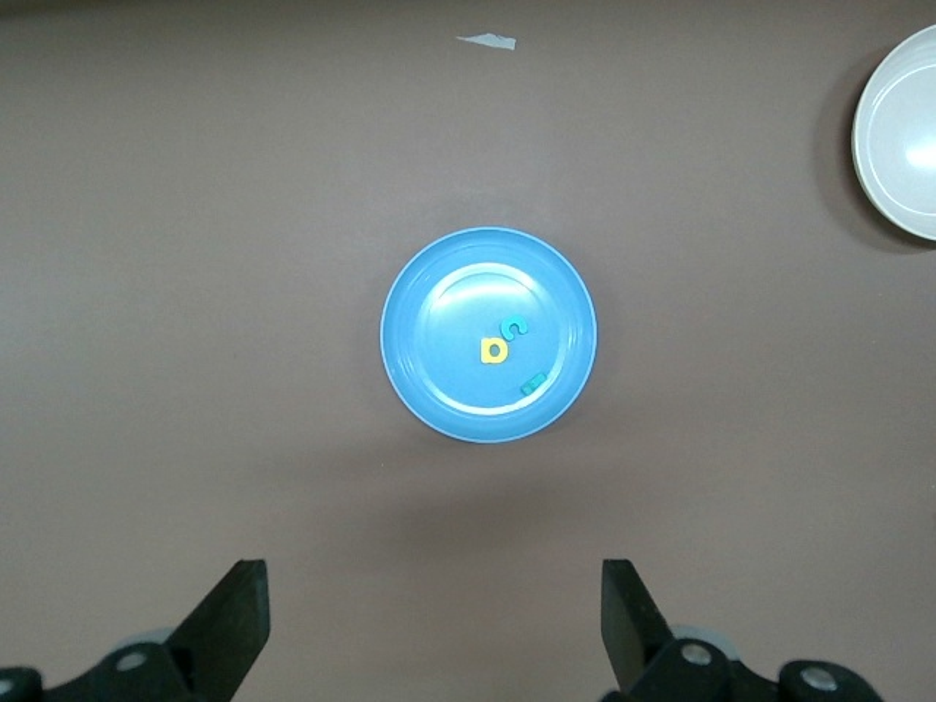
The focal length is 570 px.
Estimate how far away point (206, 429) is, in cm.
54.5
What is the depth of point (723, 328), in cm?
54.5
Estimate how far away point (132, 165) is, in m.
0.526
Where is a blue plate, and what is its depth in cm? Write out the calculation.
Location: (489, 328)
Edges: (412, 411), (564, 259)
Size in the image = √((564 - 412)² + (411 - 259)²) = 215 px
True size ≈ 19.8 cm
Depth = focal length × true size / size in the image = 570 × 19.8 / 215 = 52.5 cm
